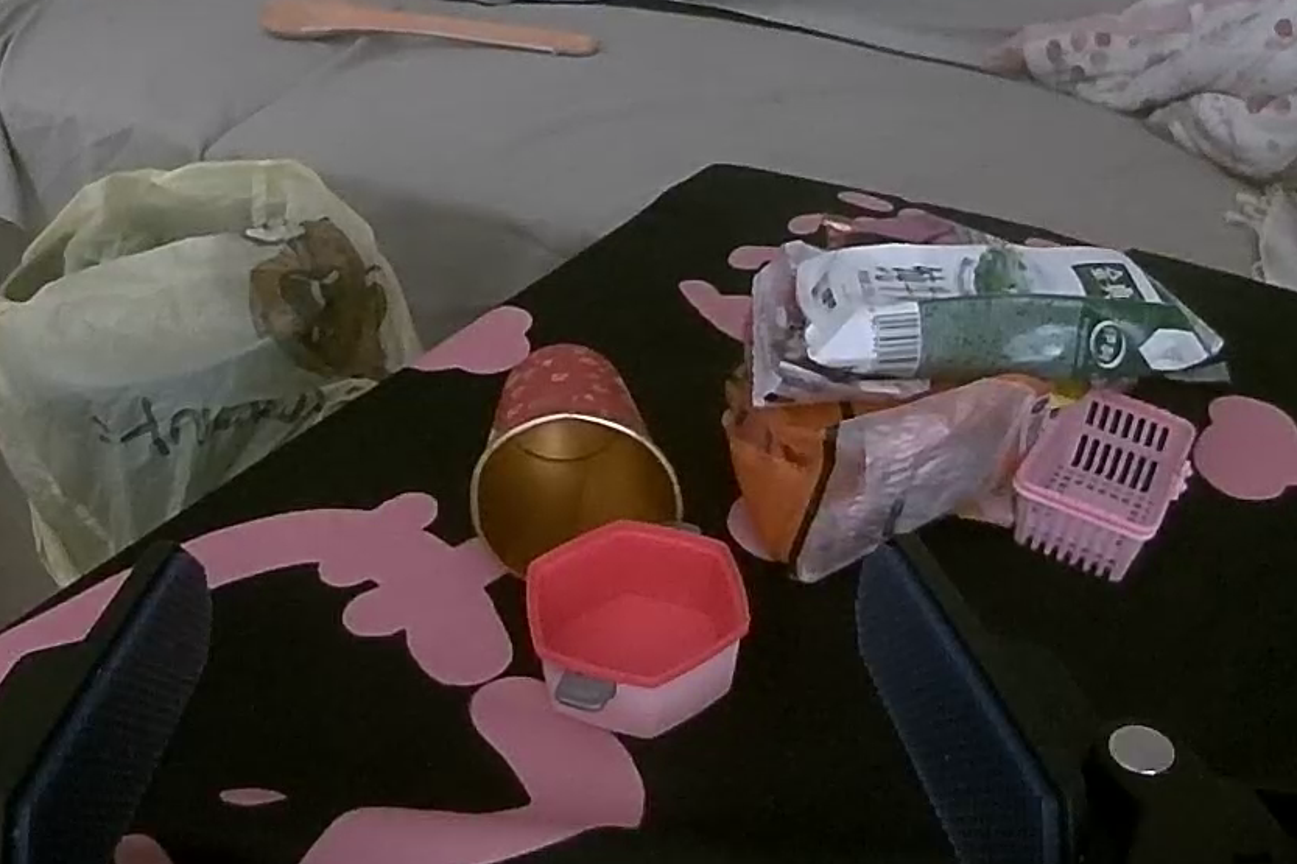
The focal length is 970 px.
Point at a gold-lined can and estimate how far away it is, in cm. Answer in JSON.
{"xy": [570, 452], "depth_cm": 31.8}
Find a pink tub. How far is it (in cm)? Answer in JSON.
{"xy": [639, 625], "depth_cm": 28.8}
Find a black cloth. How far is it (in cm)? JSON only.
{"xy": [844, 810], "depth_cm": 23.6}
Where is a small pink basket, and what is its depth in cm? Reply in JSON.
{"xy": [1106, 477], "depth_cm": 35.0}
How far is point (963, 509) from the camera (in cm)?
32.0
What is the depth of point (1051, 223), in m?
0.676
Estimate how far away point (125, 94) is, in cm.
106.0
